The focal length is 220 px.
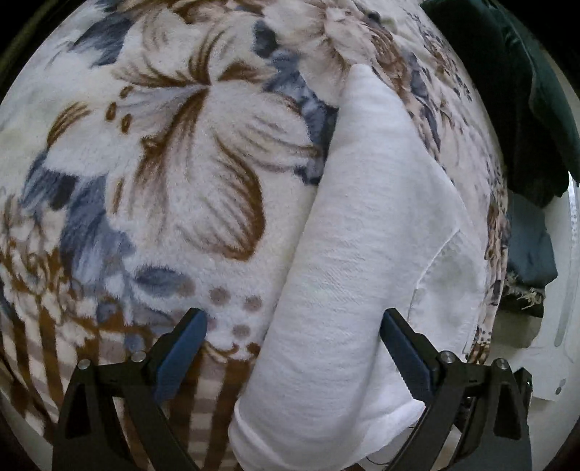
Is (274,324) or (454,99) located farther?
(454,99)

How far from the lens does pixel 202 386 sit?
0.335 feet

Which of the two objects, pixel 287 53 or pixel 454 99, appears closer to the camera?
pixel 287 53

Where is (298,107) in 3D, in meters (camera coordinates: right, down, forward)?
(0.005, -0.082, 0.115)

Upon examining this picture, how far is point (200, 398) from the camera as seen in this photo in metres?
0.102

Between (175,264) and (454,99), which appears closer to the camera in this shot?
(175,264)

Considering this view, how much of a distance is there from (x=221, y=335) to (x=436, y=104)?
32.6 cm

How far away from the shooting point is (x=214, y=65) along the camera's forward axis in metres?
0.089

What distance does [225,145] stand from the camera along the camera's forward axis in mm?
99

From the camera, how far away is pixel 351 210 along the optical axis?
10.3cm

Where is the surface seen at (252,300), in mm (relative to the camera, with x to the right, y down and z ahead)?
(-20, 29, 111)

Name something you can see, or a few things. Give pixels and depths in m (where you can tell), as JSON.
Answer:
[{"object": "dark green garment", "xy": [514, 94]}, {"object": "floral fleece blanket", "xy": [163, 174], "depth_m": 0.087}, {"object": "white pants", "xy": [366, 253], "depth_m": 0.101}]

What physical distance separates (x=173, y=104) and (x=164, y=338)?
0.109m

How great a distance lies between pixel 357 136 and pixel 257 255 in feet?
0.273

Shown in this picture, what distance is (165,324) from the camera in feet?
0.304

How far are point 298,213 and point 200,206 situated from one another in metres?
0.051

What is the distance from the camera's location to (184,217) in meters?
0.094

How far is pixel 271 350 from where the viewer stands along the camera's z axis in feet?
0.340
